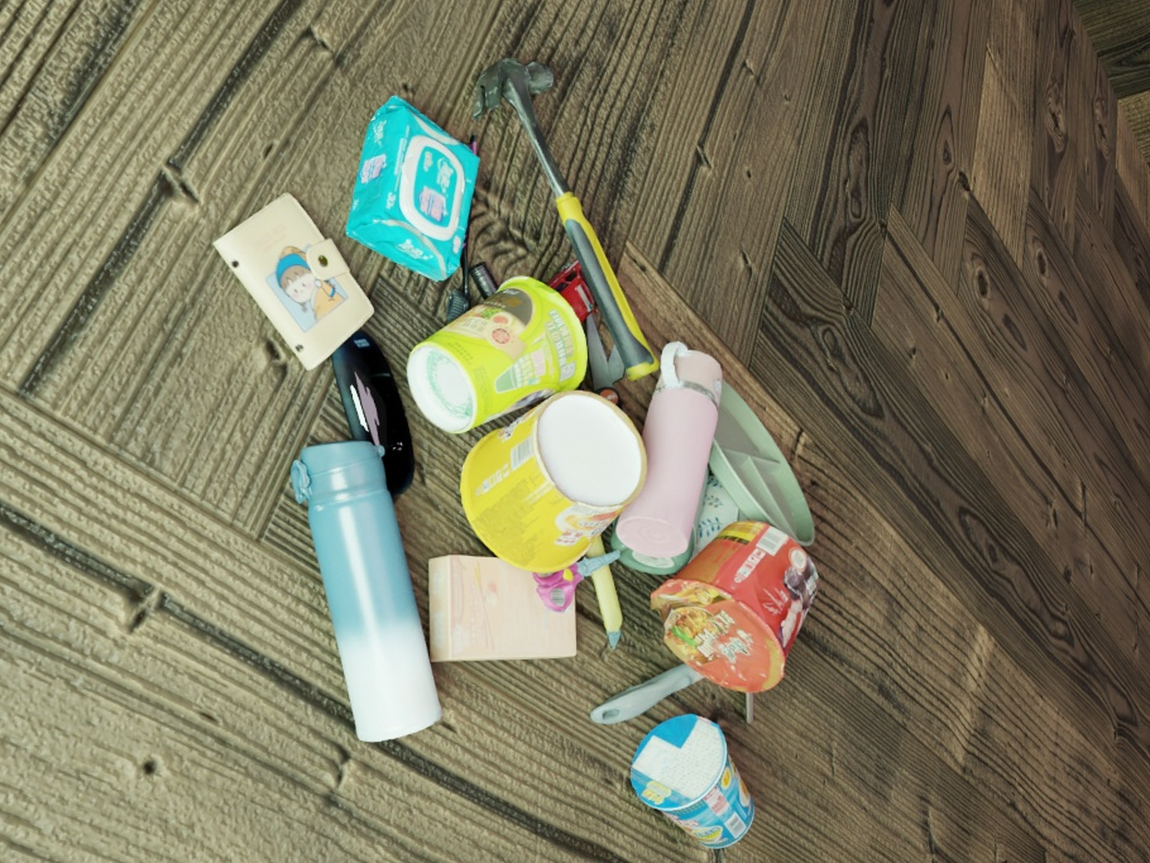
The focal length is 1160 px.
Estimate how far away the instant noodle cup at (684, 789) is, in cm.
111.7
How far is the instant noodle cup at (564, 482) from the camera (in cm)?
97.7
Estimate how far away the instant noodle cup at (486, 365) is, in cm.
97.2
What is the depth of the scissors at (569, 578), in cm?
104.2
